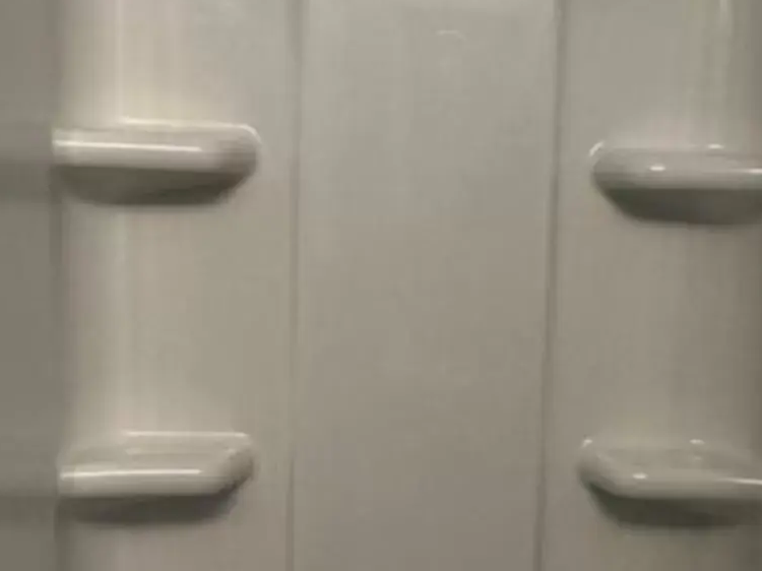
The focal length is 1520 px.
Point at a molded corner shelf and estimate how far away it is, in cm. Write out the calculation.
Pixel: (157, 155)
Edge pixels: (57, 159), (258, 155)
Apparent size = sqrt((258 - 57)^2 + (159 - 155)^2) = 201 px
Physical size: about 21.9 cm
Distance from the camera = focal length * physical size / apparent size = 1520 * 21.9 / 201 = 165.6 cm
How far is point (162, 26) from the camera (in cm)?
168.7
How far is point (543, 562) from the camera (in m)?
1.826
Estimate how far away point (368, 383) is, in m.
1.768
